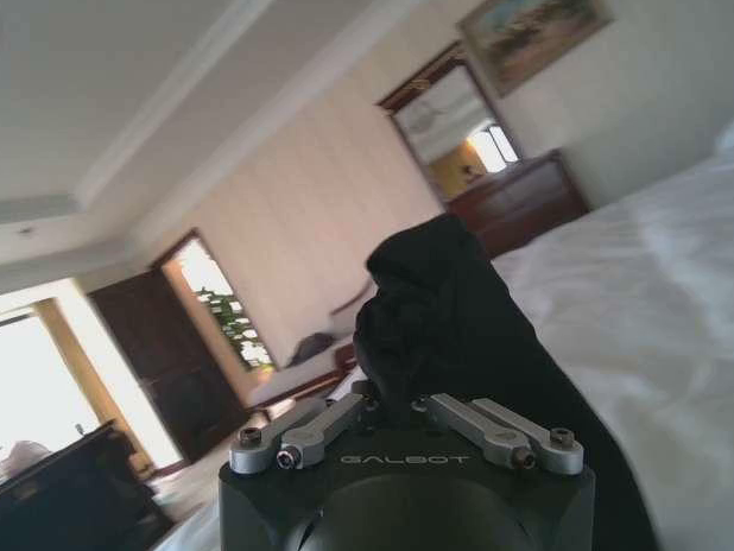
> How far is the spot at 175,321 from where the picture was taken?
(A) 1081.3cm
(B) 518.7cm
B
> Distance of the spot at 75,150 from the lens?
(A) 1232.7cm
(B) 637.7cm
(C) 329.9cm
C
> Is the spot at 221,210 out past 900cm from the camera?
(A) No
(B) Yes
A
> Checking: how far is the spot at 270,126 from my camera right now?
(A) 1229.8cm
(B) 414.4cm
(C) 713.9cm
B
